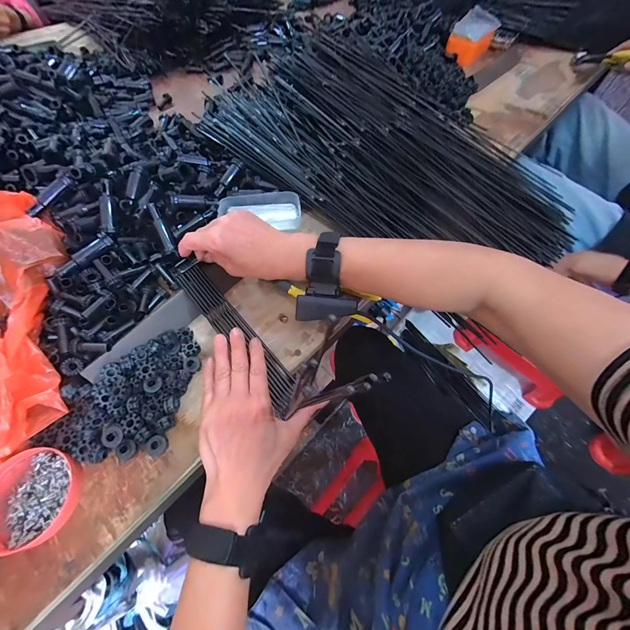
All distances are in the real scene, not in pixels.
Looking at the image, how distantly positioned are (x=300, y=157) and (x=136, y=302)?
0.312 meters

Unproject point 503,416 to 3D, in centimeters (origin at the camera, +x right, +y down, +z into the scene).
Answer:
(29.2, 15.7, 45.2)

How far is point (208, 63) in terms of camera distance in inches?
27.65

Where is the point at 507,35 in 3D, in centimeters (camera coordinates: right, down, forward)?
(50.1, -72.9, 76.2)

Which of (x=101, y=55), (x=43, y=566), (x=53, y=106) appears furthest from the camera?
(x=101, y=55)

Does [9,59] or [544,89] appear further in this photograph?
[544,89]

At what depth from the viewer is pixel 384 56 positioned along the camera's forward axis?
615mm

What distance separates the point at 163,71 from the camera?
0.684 metres

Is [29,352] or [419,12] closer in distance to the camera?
[29,352]

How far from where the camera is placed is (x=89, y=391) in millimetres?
312

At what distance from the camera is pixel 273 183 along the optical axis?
0.460 m

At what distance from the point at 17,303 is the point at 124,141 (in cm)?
31.4

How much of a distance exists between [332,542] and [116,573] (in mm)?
272

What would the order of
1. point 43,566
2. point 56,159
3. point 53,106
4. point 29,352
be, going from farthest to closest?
point 53,106 > point 56,159 > point 29,352 > point 43,566

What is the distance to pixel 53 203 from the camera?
37.1cm

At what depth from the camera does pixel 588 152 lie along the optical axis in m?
0.805

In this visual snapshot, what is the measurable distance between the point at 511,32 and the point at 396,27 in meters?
0.332

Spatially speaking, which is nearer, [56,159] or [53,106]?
[56,159]

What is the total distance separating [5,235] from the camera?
1.062ft

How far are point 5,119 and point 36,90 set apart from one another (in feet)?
0.303

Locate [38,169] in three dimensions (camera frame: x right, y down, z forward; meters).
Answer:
(-0.363, -0.192, 0.384)

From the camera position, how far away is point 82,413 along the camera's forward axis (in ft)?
0.991

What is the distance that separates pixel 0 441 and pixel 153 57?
0.820 meters
